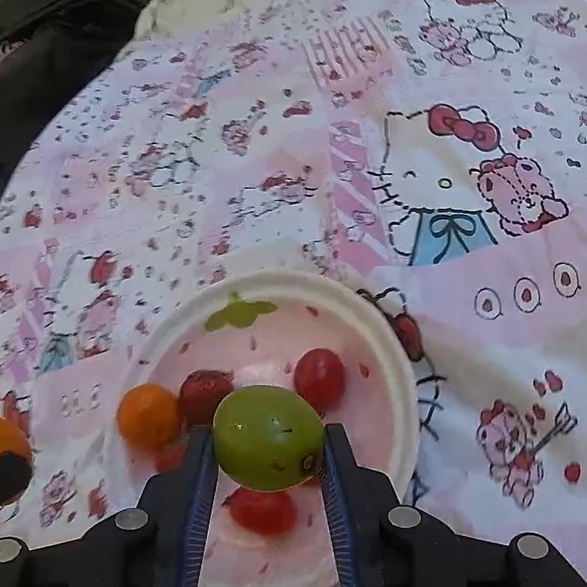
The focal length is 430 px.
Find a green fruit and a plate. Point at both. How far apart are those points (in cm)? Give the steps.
Green fruit: at (267, 436), depth ~ 11.6 cm
Plate: at (251, 325), depth ~ 28.0 cm
Gap across the image ~ 3.3 cm
Depth gap = 28.0 - 11.6 = 16.4 cm
Distance = sqrt(gap across the image**2 + depth gap**2) = sqrt(3.3**2 + 16.4**2) = 16.7 cm
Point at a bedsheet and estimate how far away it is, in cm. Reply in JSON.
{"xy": [555, 139], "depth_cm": 20.6}
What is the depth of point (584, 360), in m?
0.160
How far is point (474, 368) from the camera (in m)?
0.190
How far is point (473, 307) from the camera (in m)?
0.201
